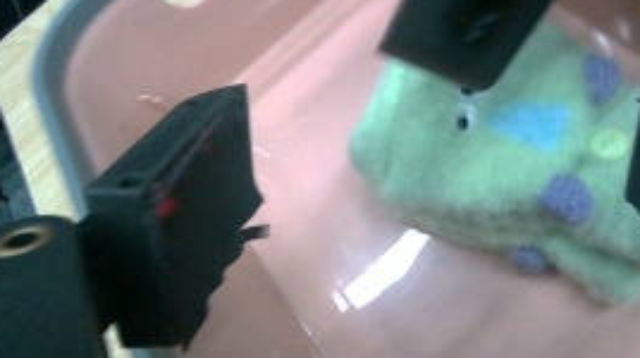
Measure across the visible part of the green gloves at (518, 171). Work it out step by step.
Actual size ~ 7.8 cm
Edge pixels: (488, 249), (572, 38)
Size in the image = sqrt((572 - 488)**2 + (249 - 38)**2) = 227 px
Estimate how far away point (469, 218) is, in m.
0.170
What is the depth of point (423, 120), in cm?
17.5
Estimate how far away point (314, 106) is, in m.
0.255
